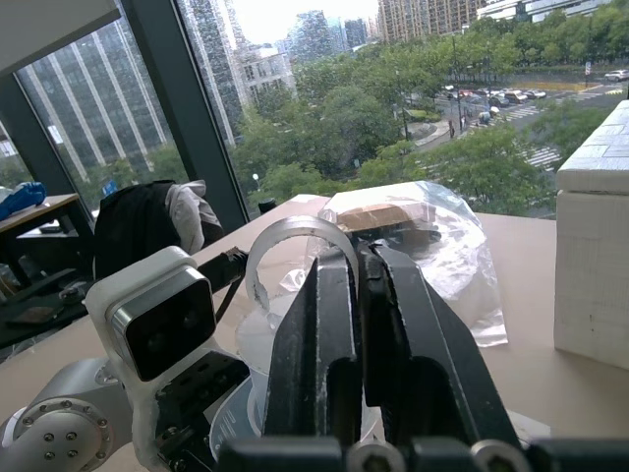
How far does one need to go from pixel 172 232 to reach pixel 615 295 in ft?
3.215

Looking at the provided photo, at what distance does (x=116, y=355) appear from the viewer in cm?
17.1

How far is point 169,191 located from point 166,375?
3.098ft

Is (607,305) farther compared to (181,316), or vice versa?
(607,305)

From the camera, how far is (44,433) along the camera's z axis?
0.210m

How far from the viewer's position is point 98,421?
0.217 metres

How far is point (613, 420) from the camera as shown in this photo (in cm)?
26.8

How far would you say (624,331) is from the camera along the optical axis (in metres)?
0.281

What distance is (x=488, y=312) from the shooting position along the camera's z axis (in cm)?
37.5

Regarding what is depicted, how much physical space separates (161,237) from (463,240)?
0.852 meters

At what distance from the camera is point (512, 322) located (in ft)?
1.205

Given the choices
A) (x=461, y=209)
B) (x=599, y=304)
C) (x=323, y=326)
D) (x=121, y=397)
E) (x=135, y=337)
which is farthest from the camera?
(x=461, y=209)

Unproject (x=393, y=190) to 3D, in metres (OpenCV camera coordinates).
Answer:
(0.121, -0.064, 0.547)

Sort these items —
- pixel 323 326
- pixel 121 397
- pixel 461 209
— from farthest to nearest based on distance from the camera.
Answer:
pixel 461 209 > pixel 121 397 > pixel 323 326

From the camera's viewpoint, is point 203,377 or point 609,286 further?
point 609,286

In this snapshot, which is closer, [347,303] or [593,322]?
[347,303]

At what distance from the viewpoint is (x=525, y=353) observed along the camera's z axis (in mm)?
333

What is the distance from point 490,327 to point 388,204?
0.203m

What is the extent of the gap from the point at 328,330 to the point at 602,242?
0.940 feet

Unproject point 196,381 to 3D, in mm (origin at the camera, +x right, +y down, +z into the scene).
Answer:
(-51, 67, 179)

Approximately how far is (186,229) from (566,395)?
0.883 m

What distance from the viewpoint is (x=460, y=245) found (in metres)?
0.438

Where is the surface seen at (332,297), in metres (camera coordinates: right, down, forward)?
(0.005, 0.011, 0.071)
